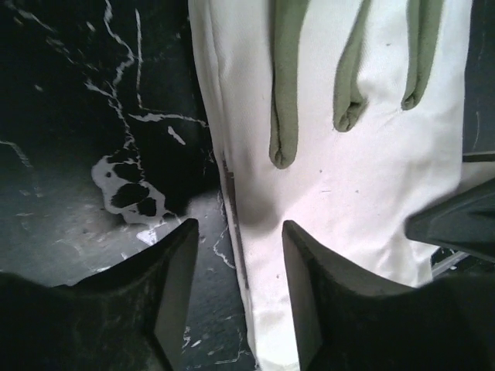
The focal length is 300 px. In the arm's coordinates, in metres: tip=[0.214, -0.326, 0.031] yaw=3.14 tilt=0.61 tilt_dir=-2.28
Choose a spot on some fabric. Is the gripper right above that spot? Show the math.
Fabric: at (351, 187)
Spot straight below the gripper: (236, 221)
Error right in the image: about 0.066 m
Error up in the image: about 0.010 m
Image right, in the arm's axes = (cos(yaw), sin(yaw)) = (cos(3.14), sin(3.14)) = (-1.000, 0.002)
Image up, in the arm's axes = (-sin(yaw), cos(yaw)) = (-0.002, -1.000)
Move = error right * image right + error up * image up = 0.066 * (-1.000, 0.002) + 0.010 * (-0.002, -1.000) = (-0.066, -0.010) m
New position = tip + move = (0.214, -0.326) + (-0.066, -0.010) = (0.148, -0.336) m
Length of the move = sqrt((-0.066)^2 + (-0.010)^2) = 0.067 m
Lined up (within 0.02 m)? 0.067 >= 0.02, so no
